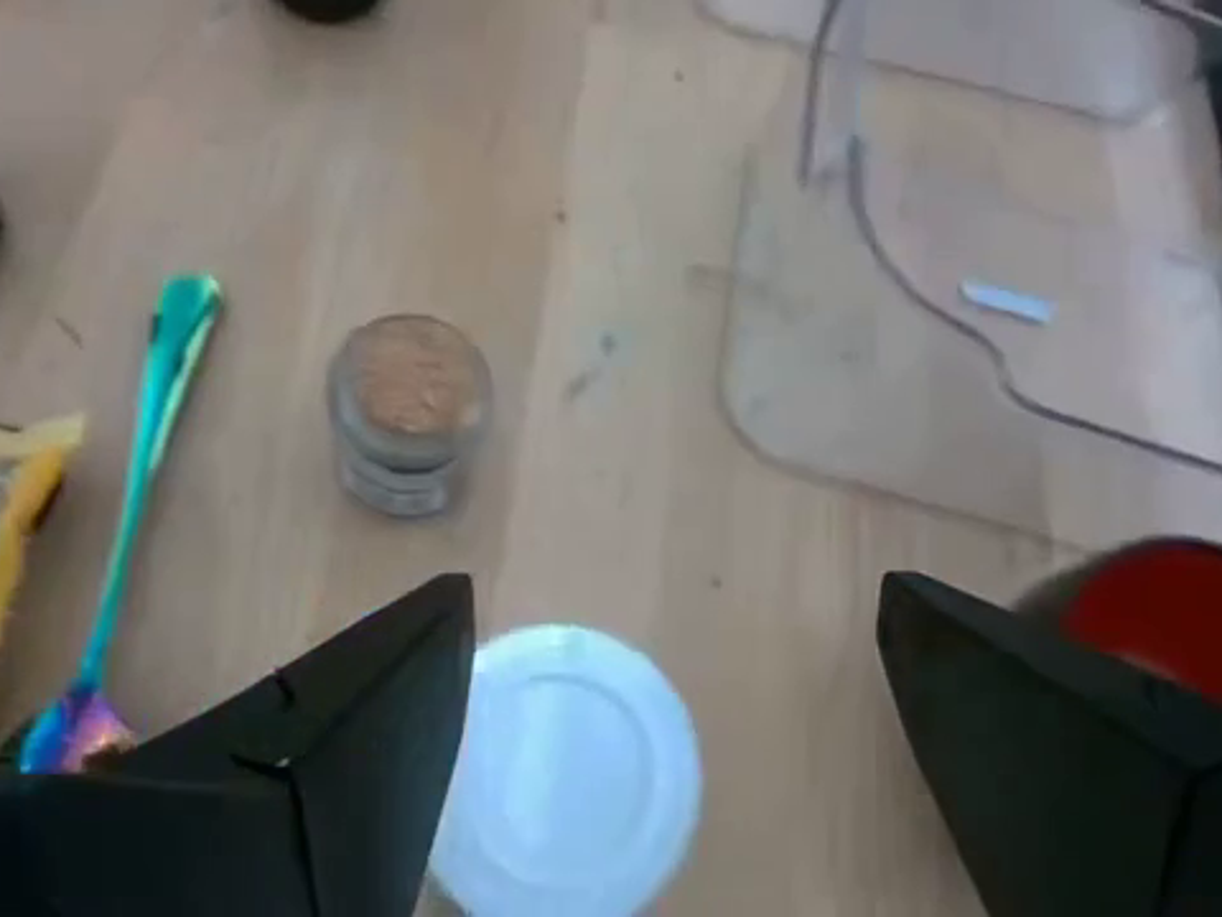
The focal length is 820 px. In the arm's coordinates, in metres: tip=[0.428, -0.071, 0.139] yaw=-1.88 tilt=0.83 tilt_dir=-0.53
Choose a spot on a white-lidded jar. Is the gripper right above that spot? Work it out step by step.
White-lidded jar: pixel (568, 760)
Spot straight below the gripper: (619, 644)
Error right in the picture ≈ -0.009 m
Error up in the picture ≈ -0.019 m
Picture right, in the arm's axes = (cos(yaw), sin(yaw)) = (cos(-1.88), sin(-1.88)) = (-0.304, -0.953)
Picture up, in the arm's axes = (-sin(yaw), cos(yaw)) = (0.953, -0.304)
Move = error right × picture right + error up × picture up = -0.009 × (-0.304, -0.953) + (-0.019) × (0.953, -0.304) = (-0.015, 0.014) m
Target = tip + move = (0.428, -0.071) + (-0.015, 0.014) = (0.413, -0.057) m
Length of the move = √((-0.015)² + 0.014²) = 0.021 m
Lined up (within 0.02 m)? 0.021 ≥ 0.02, so no
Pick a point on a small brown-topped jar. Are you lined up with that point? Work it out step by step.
Small brown-topped jar: pixel (408, 406)
Spot straight below the gripper: (619, 644)
Error right in the picture ≈ -0.038 m
Error up in the picture ≈ 0.060 m
Picture right, in the arm's axes = (cos(yaw), sin(yaw)) = (cos(-1.88), sin(-1.88)) = (-0.304, -0.953)
Picture up, in the arm's axes = (-sin(yaw), cos(yaw)) = (0.953, -0.304)
Move = error right × picture right + error up × picture up = -0.038 × (-0.304, -0.953) + 0.060 × (0.953, -0.304) = (0.069, 0.018) m
Target = tip + move = (0.428, -0.071) + (0.069, 0.018) = (0.497, -0.053) m
Length of the move = √(0.069² + 0.018²) = 0.071 m
Lined up (within 0.02 m)? 0.071 ≥ 0.02, so no
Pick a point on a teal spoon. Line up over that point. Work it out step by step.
Teal spoon: pixel (133, 510)
Spot straight below the gripper: (619, 644)
Error right in the picture ≈ -0.105 m
Error up in the picture ≈ 0.046 m
Picture right, in the arm's axes = (cos(yaw), sin(yaw)) = (cos(-1.88), sin(-1.88)) = (-0.304, -0.953)
Picture up, in the arm's axes = (-sin(yaw), cos(yaw)) = (0.953, -0.304)
Move = error right × picture right + error up × picture up = -0.105 × (-0.304, -0.953) + 0.046 × (0.953, -0.304) = (0.076, 0.086) m
Target = tip + move = (0.428, -0.071) + (0.076, 0.086) = (0.504, 0.015) m
Length of the move = √(0.076² + 0.086²) = 0.115 m
Lined up before the move (within 0.02 m)? 0.115 ≥ 0.02, so no
